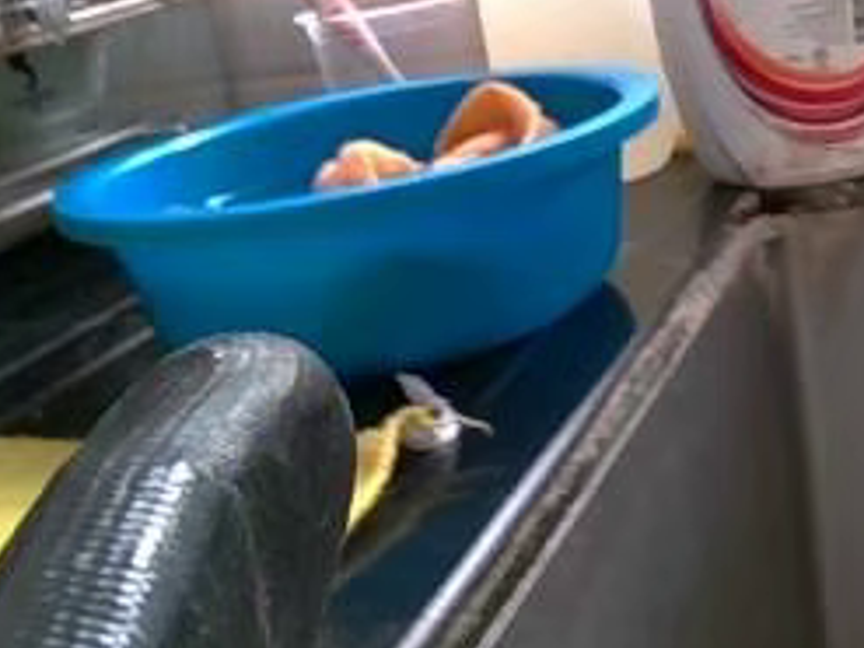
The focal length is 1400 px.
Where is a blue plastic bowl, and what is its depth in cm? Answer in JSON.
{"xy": [362, 201], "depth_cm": 31.2}
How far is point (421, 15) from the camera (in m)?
0.514
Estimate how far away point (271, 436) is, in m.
0.086
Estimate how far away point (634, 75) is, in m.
0.400
